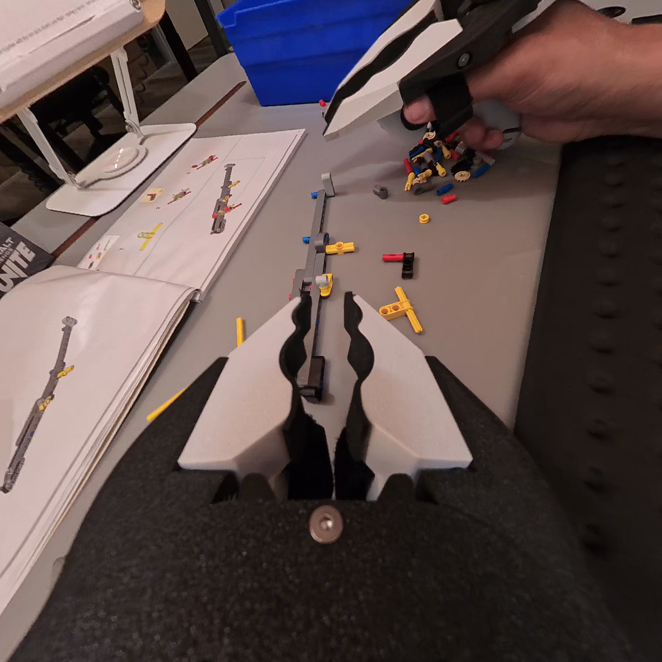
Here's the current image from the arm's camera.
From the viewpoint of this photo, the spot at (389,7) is 282 mm away.
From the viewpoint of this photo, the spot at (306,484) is 155 mm away.
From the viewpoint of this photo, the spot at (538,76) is 171 mm away.
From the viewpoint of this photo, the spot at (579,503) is 111 mm away.
